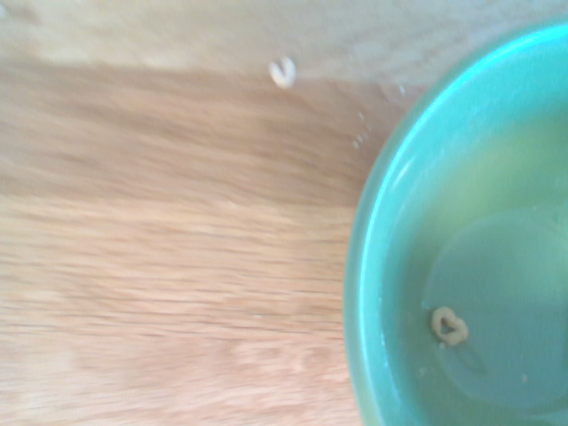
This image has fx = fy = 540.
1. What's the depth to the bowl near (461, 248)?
20.7cm
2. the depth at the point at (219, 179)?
20.3cm
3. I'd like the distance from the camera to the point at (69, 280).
19.2cm
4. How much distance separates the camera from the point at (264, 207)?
20.3cm
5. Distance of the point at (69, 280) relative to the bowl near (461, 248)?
14.5cm
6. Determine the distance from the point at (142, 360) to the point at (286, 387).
5.2cm
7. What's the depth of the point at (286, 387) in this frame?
19.5cm
